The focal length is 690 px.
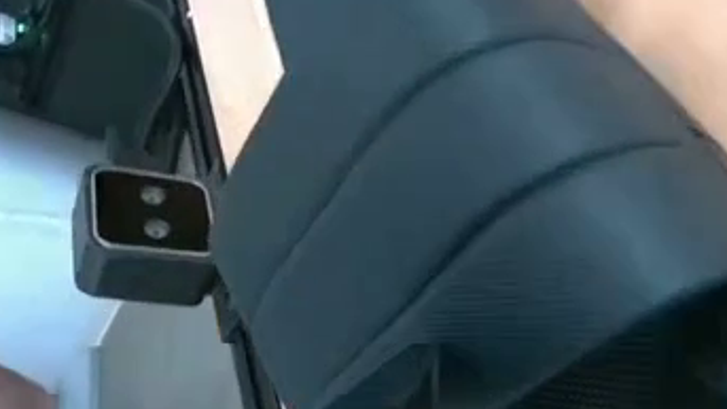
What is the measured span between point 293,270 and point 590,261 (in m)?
0.063

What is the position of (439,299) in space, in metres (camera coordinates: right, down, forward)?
(0.012, 0.015, 0.106)

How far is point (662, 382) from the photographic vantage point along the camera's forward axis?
0.322ft

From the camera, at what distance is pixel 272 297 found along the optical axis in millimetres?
141

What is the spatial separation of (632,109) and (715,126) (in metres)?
0.032

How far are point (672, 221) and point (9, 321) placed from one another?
355.2cm

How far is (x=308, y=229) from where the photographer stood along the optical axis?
0.436ft

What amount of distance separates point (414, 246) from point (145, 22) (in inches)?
15.94

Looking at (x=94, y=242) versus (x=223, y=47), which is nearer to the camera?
(x=94, y=242)

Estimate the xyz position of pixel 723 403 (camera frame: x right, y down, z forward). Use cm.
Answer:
(4.4, 2.4, 7.6)

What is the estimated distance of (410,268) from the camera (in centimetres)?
11.1

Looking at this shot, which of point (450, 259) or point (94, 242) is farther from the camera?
point (94, 242)

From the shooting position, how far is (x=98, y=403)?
0.795m

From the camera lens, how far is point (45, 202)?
3.063 m

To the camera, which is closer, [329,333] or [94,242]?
[329,333]

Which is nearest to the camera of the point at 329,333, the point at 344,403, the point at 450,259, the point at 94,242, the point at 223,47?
the point at 344,403

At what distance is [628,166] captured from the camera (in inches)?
3.67

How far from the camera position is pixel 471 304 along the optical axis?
0.335 ft

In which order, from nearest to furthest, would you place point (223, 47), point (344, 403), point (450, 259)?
point (344, 403) → point (450, 259) → point (223, 47)

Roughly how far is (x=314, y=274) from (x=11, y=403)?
713 mm

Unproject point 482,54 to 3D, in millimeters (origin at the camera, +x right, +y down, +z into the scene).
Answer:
(19, -23, 107)

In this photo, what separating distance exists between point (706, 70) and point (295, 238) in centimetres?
8.6

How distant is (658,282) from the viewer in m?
0.085
